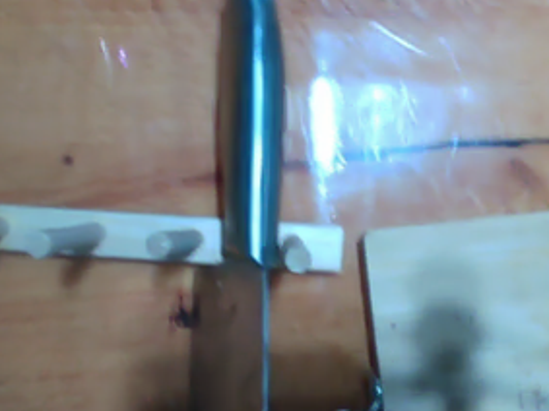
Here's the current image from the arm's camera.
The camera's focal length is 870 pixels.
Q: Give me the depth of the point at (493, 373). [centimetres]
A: About 37.1 cm.
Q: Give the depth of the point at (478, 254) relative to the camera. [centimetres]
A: Its depth is about 37.3 cm.
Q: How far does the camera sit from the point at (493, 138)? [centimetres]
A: Somewhere near 39.2 cm.
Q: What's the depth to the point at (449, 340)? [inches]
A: Close to 14.6 in.
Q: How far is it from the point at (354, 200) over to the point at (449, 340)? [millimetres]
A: About 73 mm apart.
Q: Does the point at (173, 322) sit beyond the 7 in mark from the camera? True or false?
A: True.
